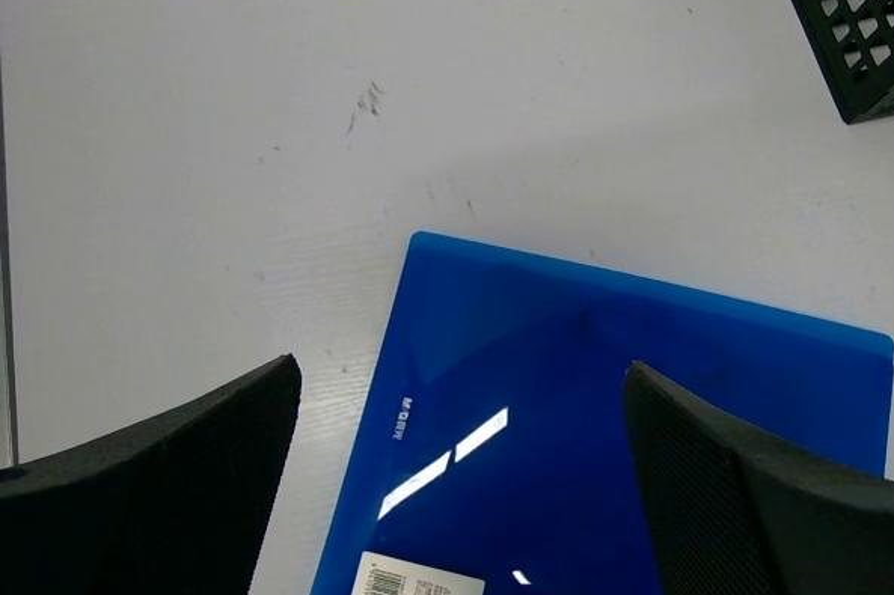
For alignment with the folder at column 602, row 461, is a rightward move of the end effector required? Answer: Yes
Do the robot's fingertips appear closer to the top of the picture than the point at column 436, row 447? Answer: Yes
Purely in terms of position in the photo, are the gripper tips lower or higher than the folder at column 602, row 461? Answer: Higher
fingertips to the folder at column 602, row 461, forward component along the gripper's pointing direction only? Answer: 6.7 centimeters
